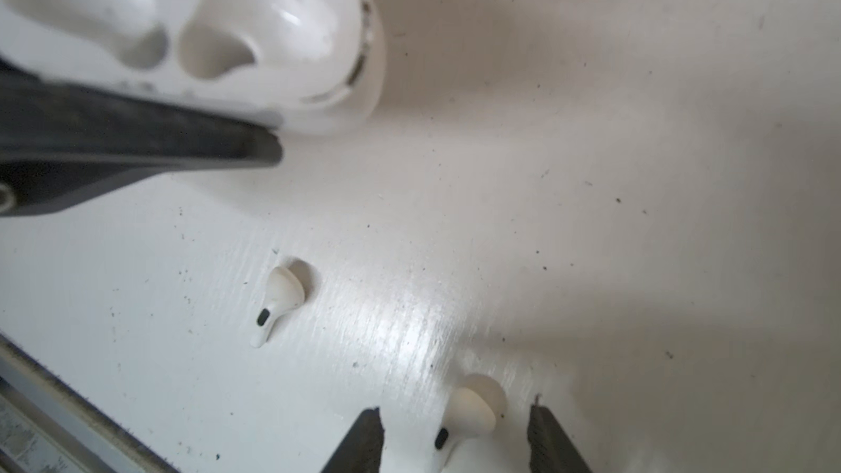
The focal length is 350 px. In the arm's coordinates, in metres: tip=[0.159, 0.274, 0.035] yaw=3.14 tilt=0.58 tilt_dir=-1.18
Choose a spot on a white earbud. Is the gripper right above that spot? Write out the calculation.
White earbud: pixel (475, 408)
Going straight down, the gripper lands at: (470, 393)
Gap right in the picture: about 0.001 m
Gap up in the picture: about -0.005 m
Picture right, in the arm's axes = (cos(yaw), sin(yaw)) = (cos(3.14), sin(3.14)) = (-1.000, 0.002)
Picture up, in the arm's axes = (-sin(yaw), cos(yaw)) = (-0.002, -1.000)
Move = gap right * picture right + gap up * picture up = 0.001 * (-1.000, 0.002) + (-0.005) * (-0.002, -1.000) = (-0.001, 0.005) m
Goal = tip + move = (0.159, 0.274) + (-0.001, 0.005) = (0.158, 0.279) m
Length of the move = sqrt((-0.001)^2 + 0.005^2) = 0.005 m
Lined up (within 0.02 m)? 0.005 < 0.02, so yes
